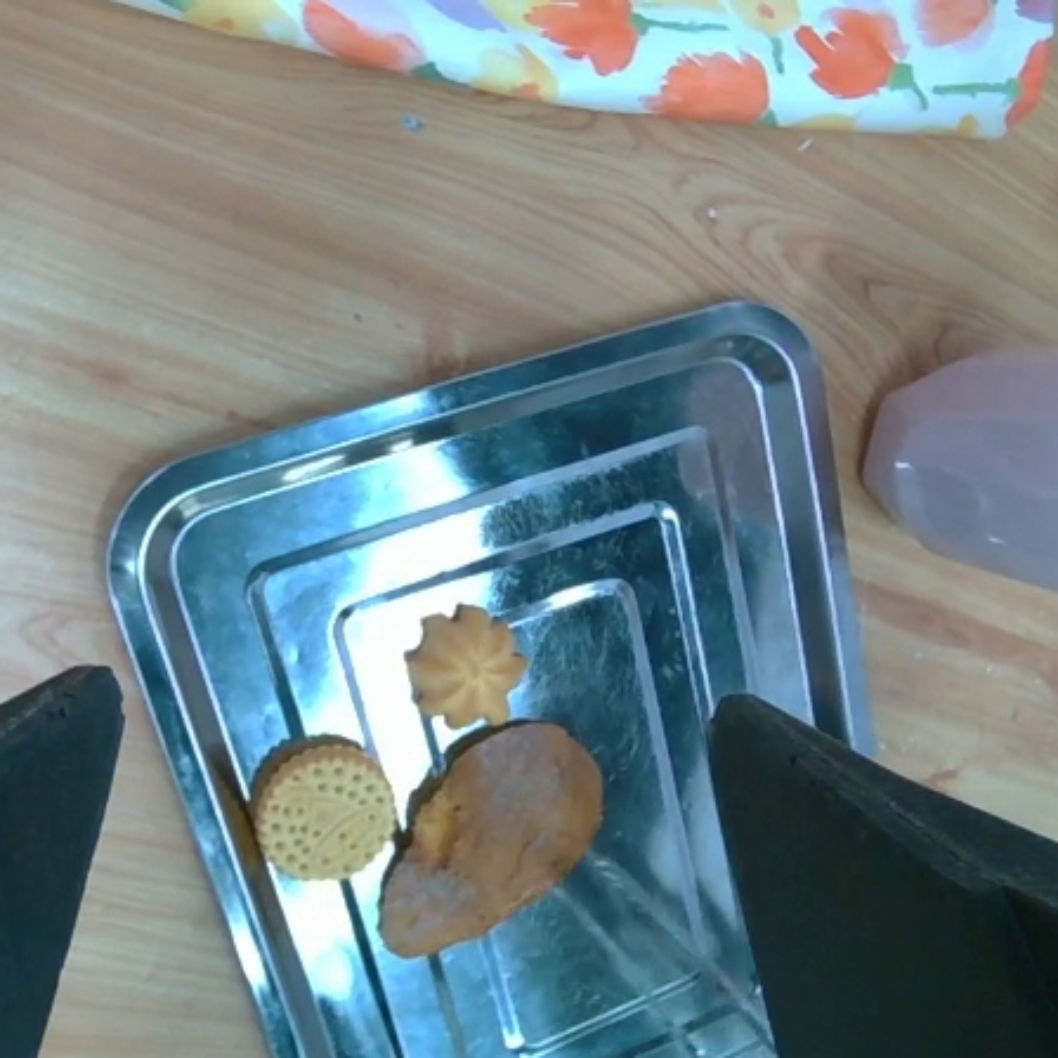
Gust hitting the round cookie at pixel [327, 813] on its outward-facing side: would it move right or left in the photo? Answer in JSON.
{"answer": "right"}
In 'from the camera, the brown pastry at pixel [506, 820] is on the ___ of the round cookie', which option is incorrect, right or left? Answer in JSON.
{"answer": "left"}
